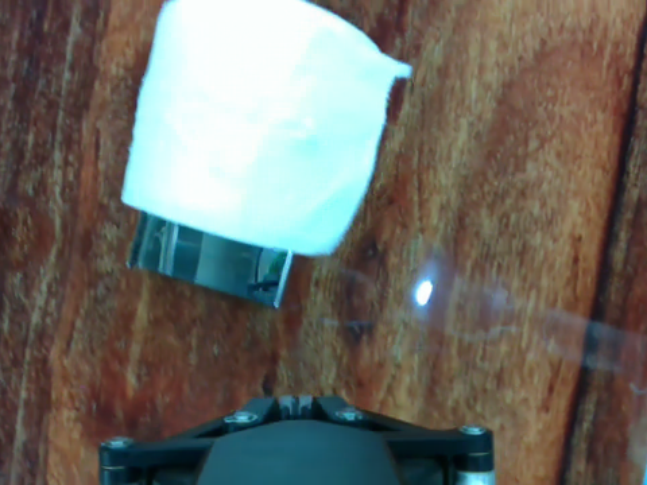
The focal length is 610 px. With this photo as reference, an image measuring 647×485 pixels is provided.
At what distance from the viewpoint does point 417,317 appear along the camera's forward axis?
0.41 meters

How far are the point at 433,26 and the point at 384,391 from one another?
245 mm

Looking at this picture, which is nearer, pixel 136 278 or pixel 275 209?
pixel 275 209

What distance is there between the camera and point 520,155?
1.358ft

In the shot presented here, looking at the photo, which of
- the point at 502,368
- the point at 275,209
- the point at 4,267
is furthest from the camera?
the point at 502,368

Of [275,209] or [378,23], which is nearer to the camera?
[275,209]

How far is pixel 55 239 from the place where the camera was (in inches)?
15.47

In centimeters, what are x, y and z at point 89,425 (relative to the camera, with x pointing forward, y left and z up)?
(40.1, 15.6, -12.2)

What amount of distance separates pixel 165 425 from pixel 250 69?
248 millimetres

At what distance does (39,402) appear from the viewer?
1.305 ft

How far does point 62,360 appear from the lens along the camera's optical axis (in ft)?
1.30

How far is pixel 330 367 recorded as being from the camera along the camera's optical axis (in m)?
0.41

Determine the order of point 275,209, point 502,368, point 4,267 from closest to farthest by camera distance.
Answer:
point 275,209
point 4,267
point 502,368

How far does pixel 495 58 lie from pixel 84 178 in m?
0.28

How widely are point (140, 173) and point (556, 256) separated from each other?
27.9 centimetres

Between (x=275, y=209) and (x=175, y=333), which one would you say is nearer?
(x=275, y=209)

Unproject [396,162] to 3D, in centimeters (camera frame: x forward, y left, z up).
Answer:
(40.7, -4.9, 5.3)

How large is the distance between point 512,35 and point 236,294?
0.25 m

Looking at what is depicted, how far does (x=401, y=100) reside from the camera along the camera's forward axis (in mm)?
405

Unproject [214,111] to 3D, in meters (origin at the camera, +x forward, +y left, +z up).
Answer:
(0.284, 0.051, 0.061)

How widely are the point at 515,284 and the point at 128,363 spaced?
10.47 inches

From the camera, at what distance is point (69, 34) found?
386mm

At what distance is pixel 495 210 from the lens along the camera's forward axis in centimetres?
41.5
